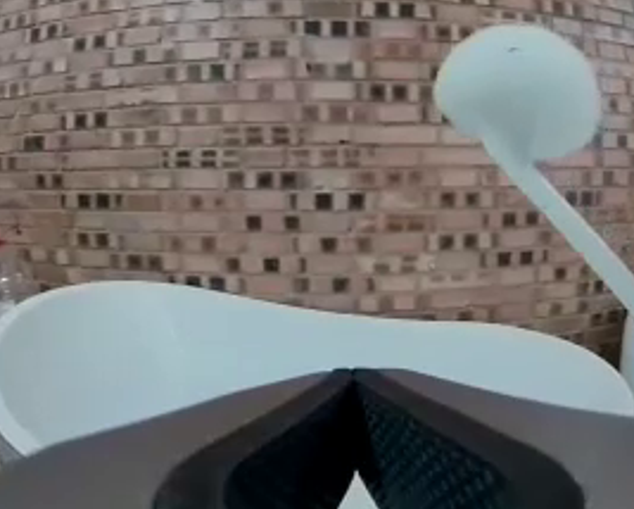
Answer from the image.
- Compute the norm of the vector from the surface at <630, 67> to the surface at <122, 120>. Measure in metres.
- 1.664 metres
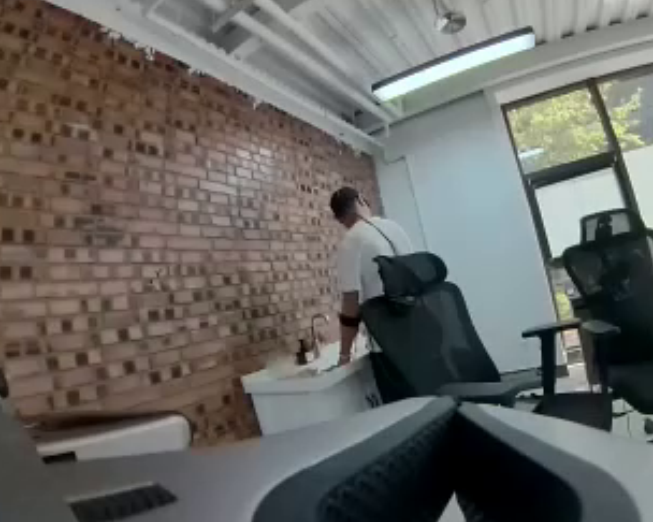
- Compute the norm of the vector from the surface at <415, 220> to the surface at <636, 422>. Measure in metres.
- 2.452 metres
